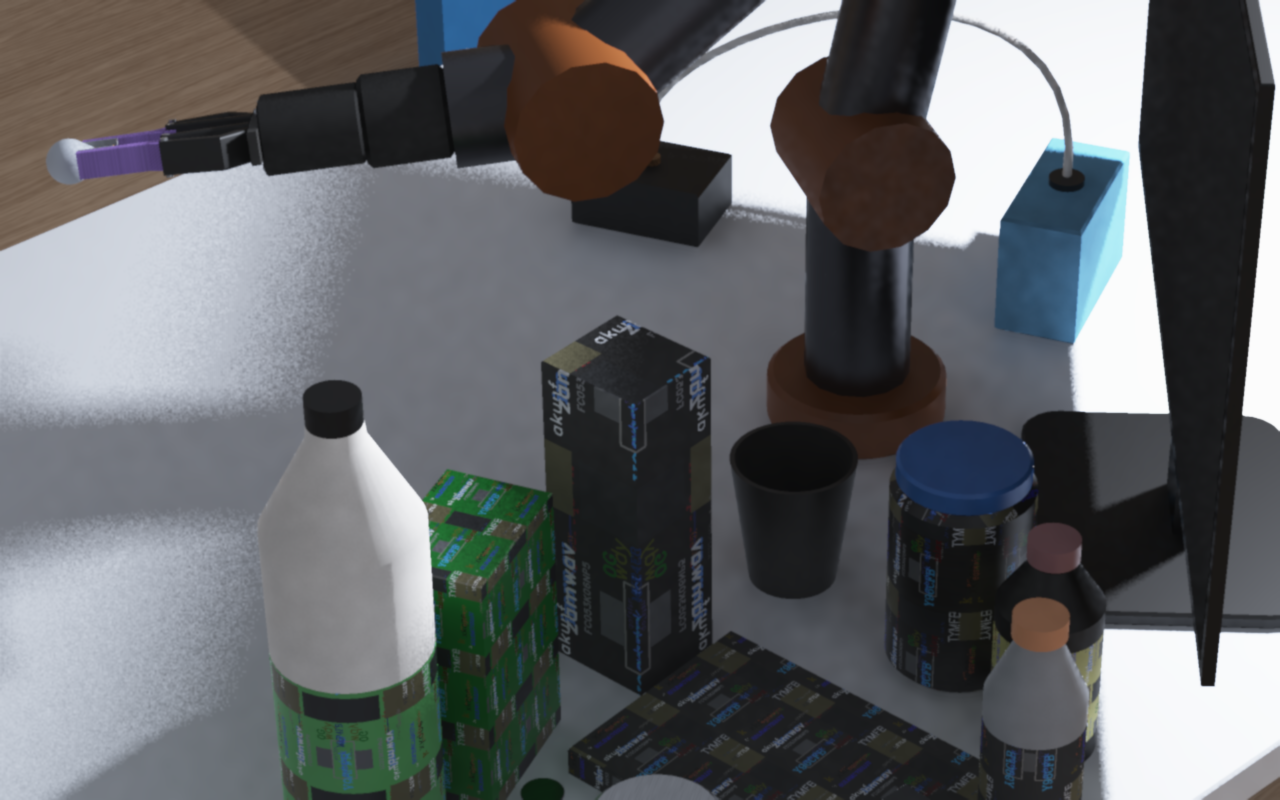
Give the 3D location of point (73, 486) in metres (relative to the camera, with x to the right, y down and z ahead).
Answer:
(-0.367, 0.056, 2.151)

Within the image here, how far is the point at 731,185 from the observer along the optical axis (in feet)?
7.958

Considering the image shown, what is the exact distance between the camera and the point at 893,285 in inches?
83.50

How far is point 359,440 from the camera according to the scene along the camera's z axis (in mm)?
1676

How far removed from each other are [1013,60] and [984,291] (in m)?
0.347

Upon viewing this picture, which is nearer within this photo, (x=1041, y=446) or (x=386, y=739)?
(x=386, y=739)

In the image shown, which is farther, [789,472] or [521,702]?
[789,472]

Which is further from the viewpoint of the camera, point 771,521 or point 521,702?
point 771,521

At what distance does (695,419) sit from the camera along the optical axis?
1.898m

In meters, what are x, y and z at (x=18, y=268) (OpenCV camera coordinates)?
(-0.445, -0.094, 2.379)

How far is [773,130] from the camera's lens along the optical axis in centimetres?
212.0

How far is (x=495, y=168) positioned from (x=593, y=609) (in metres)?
0.614

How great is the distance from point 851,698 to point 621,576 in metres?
0.151

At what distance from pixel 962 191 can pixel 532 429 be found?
43.3 cm

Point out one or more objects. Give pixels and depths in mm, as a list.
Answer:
- bottle [350, 616]: 1694 mm
- box [493, 629]: 1812 mm

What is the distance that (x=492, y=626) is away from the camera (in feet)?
5.938

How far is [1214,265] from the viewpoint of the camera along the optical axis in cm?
176.9

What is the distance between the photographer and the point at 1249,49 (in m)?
1.636
